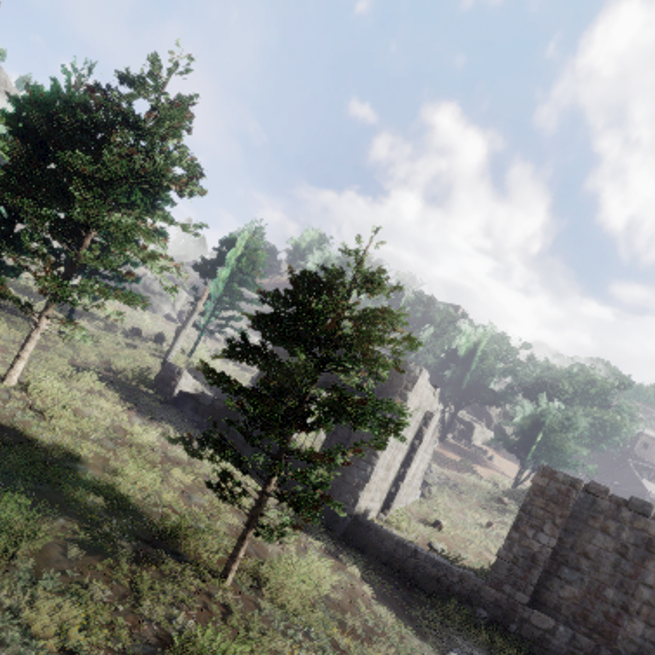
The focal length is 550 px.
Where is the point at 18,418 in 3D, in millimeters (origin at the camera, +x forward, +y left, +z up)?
(13987, 8547, -2509)

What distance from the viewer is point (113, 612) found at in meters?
8.39

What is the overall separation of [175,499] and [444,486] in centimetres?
2608

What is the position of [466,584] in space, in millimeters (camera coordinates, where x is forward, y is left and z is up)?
(18391, -4512, -8602)

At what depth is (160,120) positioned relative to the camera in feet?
55.6

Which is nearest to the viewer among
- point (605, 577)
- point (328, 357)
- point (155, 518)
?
point (328, 357)

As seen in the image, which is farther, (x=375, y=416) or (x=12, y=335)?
(x=12, y=335)

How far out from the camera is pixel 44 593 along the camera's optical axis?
26.1ft

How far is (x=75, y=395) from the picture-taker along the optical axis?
1836 centimetres

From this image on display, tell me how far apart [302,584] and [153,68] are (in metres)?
16.0

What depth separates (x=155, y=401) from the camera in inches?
870

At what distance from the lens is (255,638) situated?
983cm

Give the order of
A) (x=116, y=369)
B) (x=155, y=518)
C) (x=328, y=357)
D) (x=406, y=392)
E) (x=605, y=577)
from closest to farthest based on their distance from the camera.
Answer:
(x=328, y=357) < (x=155, y=518) < (x=605, y=577) < (x=406, y=392) < (x=116, y=369)

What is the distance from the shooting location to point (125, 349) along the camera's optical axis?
30174 mm

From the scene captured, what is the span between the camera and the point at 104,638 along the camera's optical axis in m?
7.63

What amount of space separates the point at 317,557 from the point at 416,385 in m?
7.47

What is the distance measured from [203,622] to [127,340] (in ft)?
85.0

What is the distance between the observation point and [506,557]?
18347 millimetres

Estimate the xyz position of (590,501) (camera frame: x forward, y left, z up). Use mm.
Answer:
(18388, -8068, -5609)

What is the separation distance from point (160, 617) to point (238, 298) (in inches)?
1135

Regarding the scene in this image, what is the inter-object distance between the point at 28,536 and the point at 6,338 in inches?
603

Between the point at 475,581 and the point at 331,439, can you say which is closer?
the point at 475,581

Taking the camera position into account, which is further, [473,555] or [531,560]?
[473,555]
